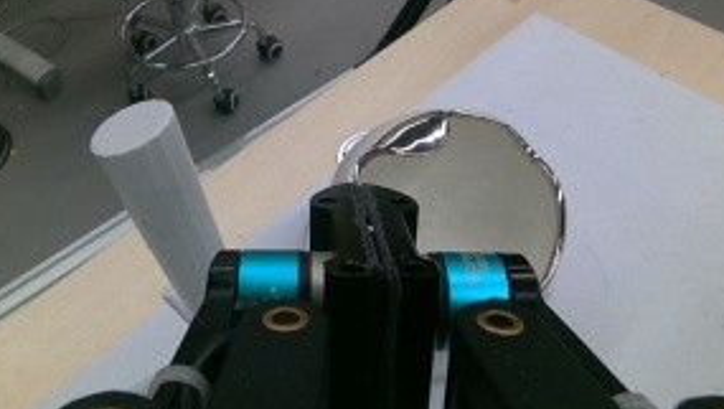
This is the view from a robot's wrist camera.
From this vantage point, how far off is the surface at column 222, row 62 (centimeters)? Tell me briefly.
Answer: 146.1 centimeters from the camera.
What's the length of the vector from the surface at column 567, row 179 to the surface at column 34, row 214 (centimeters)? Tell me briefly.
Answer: Around 116.7 centimeters, point to point.
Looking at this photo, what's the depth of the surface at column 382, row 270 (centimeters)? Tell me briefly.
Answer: Estimated at 8.7 centimeters.
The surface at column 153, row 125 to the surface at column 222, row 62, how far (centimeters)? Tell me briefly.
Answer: About 143.5 centimeters, straight-line.
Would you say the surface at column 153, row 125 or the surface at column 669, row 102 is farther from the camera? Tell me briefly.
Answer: The surface at column 669, row 102.
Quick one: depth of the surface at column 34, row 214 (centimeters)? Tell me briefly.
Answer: Depth: 117.9 centimeters.
